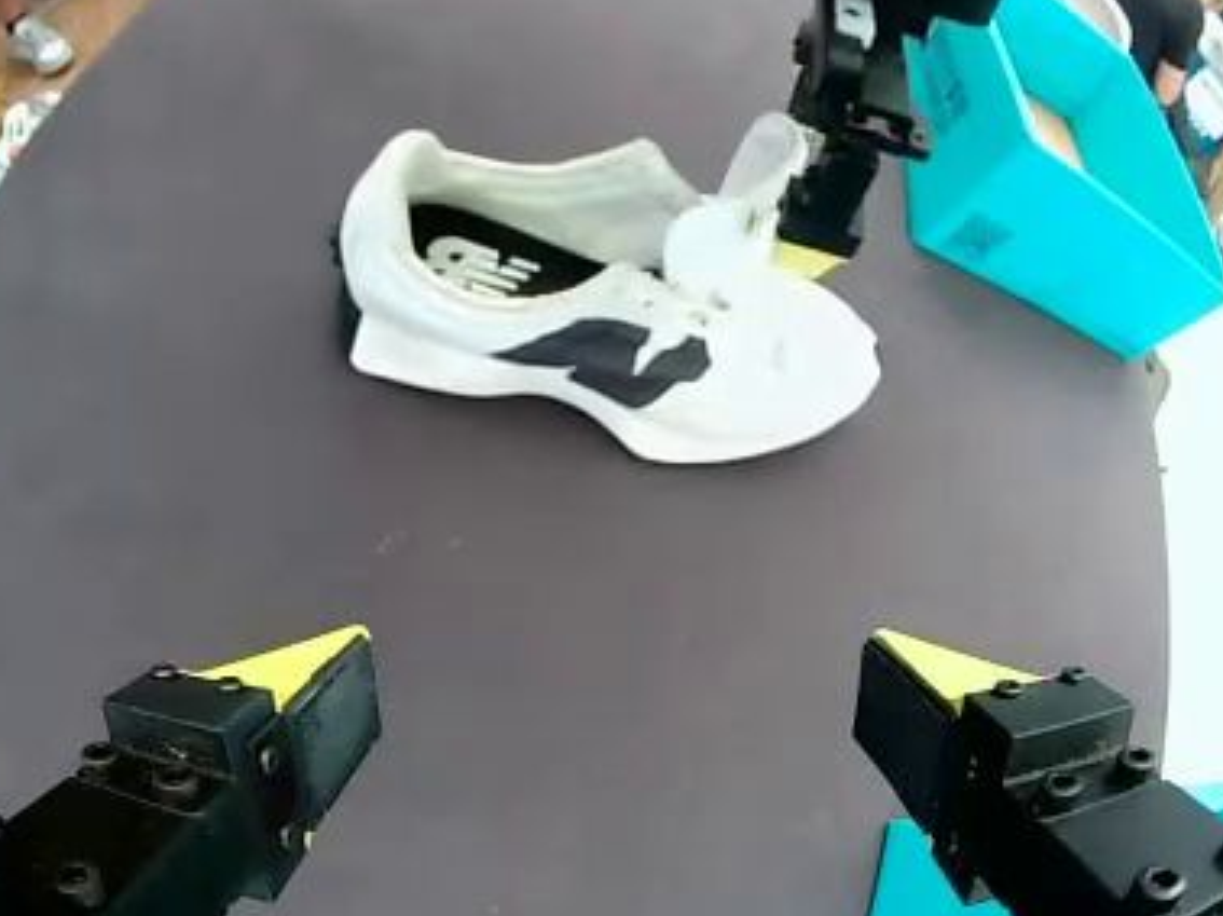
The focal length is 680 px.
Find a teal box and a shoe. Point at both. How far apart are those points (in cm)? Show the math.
Teal box: at (1104, 244), depth ≈ 42.5 cm
Shoe: at (593, 286), depth ≈ 27.1 cm
Gap across the image ≈ 39.4 cm
Depth gap = 42.5 - 27.1 = 15.4 cm
Straight-line distance = sqrt(gap across the image^2 + depth gap^2) = sqrt(39.4^2 + 15.4^2) = 42.3 cm
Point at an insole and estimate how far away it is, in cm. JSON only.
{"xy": [480, 254], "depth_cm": 32.8}
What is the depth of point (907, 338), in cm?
45.0
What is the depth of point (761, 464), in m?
0.378
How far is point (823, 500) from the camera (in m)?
0.382
